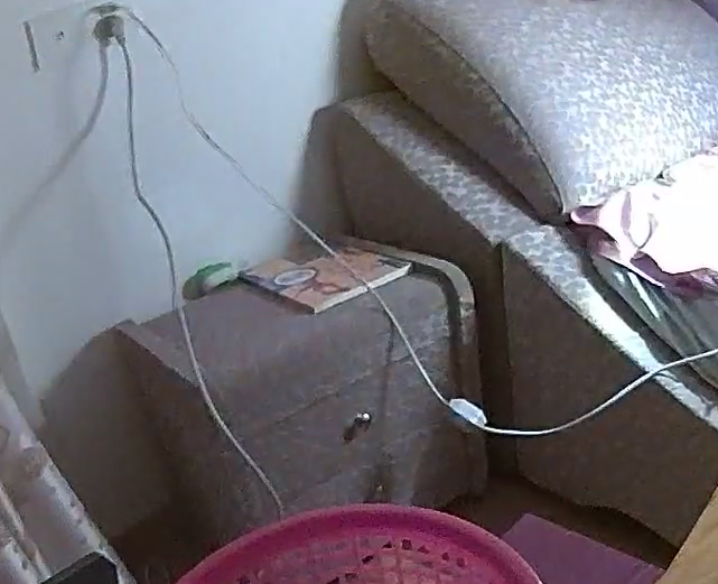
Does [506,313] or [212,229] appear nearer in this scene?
[506,313]

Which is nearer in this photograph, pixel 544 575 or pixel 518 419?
pixel 544 575

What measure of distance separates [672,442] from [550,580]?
43.1 cm

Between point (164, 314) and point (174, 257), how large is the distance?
107 millimetres

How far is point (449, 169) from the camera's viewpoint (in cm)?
110.3

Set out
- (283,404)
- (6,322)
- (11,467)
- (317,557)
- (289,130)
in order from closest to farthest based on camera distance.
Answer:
1. (317,557)
2. (11,467)
3. (283,404)
4. (6,322)
5. (289,130)

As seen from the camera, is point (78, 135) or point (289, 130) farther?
point (289, 130)

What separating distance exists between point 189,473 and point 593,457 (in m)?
0.616

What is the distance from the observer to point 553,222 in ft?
3.407

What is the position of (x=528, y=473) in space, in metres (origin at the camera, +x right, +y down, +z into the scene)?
(0.288, 0.307, 1.126)

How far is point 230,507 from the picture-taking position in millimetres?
901

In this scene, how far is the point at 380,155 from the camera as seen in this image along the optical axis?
45.31 inches

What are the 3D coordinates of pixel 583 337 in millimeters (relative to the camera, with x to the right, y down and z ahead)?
(309, 58, 925)

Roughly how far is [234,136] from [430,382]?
0.539 m

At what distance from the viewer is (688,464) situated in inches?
32.67

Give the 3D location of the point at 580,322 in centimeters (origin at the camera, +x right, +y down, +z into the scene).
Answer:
(30.5, 3.6, 92.3)

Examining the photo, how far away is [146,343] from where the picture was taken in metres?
0.991

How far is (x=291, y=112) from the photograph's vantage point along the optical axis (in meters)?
1.218

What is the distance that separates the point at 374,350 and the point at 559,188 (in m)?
0.376

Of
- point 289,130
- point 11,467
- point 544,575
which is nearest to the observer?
point 544,575

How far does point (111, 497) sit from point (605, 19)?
50.79 inches

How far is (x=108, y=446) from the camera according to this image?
111.5cm

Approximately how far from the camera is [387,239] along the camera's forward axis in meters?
1.214
